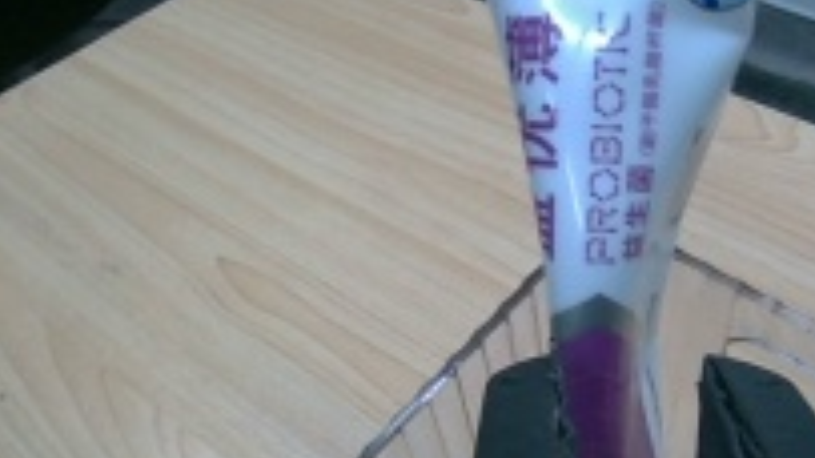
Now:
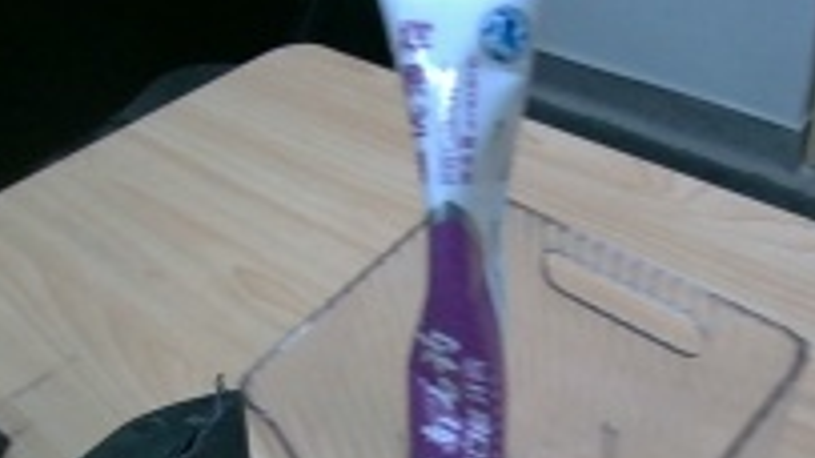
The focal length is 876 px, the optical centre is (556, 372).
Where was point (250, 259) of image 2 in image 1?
[238, 245]
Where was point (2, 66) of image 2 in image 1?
out of view
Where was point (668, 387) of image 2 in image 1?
out of view
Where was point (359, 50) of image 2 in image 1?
out of view
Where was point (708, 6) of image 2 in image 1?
out of view
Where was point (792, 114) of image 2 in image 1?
out of view
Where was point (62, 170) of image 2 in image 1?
out of view
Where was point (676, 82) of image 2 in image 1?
out of view
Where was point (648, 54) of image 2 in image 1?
out of view
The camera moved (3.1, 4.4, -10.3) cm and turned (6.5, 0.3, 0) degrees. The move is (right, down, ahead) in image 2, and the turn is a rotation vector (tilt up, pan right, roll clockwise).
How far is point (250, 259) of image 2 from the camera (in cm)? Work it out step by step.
Match in image 1: (238, 245)
Lens distortion: small
Corrected for the turn = (238, 245) rotated by (-6.5, -0.3, 0) degrees = (236, 345)
Shift in y = 345 − 259 = 86 px
Pixels from centre = 345 − 372 = -27 px
Depth = (focal length × move down − pixels from centre × move ahead) ÷ shift = (876 × 4.4 − (-27) × (-10.3)) ÷ 86 = (3854.4 − 278.1) ÷ 86 = 3576.3 ÷ 86 = 41.6 cm
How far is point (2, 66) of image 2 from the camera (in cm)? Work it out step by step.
Match in image 1: out of view, so can't triangulate
Depth by eye ≈ 130.7 cm
